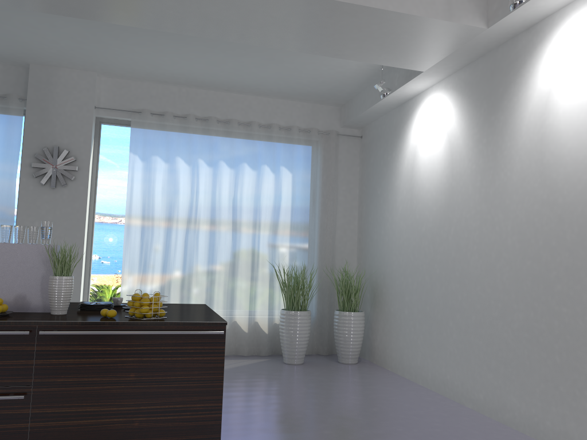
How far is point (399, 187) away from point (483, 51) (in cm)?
194

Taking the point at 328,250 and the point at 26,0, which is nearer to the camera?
the point at 26,0

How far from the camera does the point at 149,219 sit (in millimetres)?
6430

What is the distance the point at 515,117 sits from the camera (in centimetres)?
421

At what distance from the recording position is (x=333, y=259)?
706 cm

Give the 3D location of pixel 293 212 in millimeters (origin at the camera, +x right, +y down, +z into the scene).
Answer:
(4, -97, 6909)

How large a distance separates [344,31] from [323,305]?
12.6 feet

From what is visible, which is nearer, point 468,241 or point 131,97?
point 468,241

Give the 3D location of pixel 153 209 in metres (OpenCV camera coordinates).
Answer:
(-1.78, -0.13, 6.47)

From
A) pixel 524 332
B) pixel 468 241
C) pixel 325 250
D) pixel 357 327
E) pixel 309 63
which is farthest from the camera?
pixel 325 250

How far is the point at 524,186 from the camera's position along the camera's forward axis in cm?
405

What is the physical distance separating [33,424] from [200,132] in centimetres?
449

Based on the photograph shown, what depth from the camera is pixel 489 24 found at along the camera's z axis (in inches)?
162

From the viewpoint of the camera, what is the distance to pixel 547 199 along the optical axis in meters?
3.81

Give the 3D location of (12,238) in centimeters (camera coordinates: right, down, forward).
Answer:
(-332, 21, 600)

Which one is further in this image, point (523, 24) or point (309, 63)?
point (309, 63)

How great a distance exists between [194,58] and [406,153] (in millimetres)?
2671

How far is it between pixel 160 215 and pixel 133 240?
0.45 m

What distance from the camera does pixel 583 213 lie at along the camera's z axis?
3485 mm

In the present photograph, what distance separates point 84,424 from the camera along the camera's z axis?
2.94 metres

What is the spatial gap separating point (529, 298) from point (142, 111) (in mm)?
4947

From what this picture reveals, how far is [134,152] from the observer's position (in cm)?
644

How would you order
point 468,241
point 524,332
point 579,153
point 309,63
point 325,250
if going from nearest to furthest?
point 579,153 < point 524,332 < point 468,241 < point 309,63 < point 325,250
